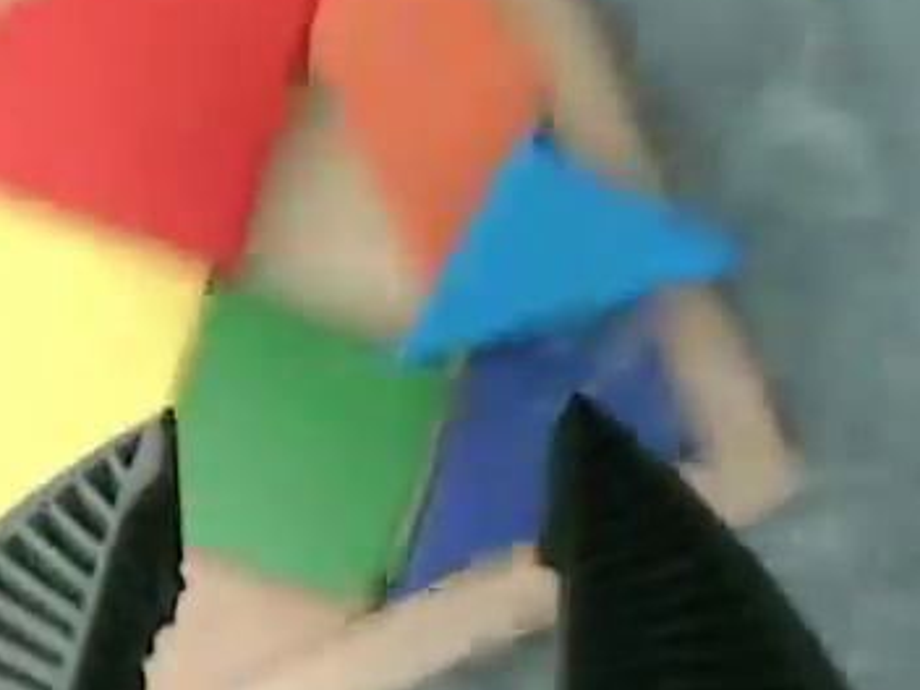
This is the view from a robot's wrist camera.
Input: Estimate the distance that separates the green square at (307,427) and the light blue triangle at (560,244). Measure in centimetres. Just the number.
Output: 4.5
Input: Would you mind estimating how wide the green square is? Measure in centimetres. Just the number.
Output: 3.6
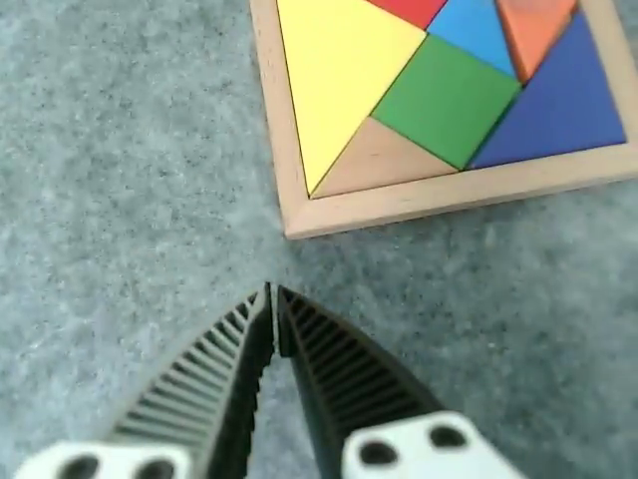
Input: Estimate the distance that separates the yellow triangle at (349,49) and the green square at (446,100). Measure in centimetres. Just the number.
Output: 3.8
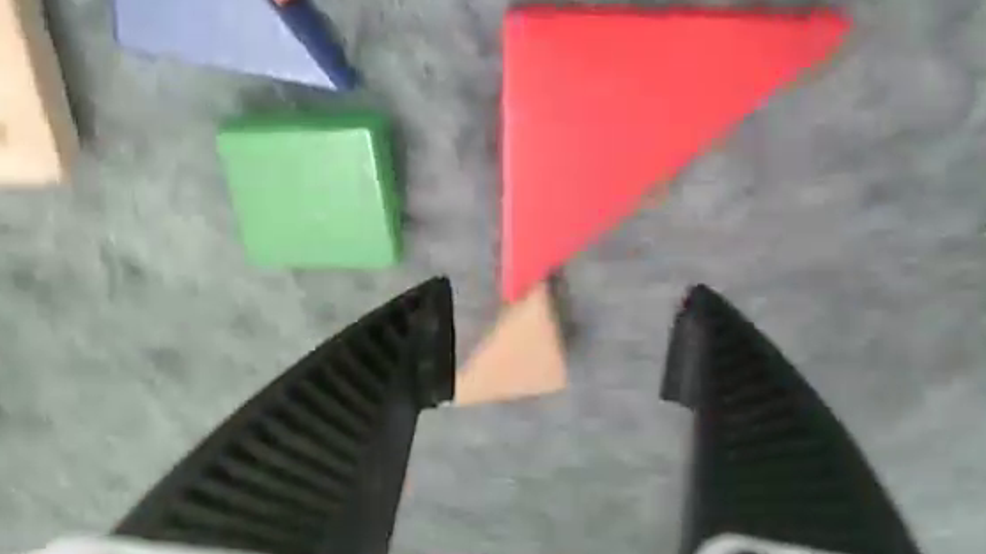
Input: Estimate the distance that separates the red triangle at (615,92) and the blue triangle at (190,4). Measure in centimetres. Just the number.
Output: 8.6
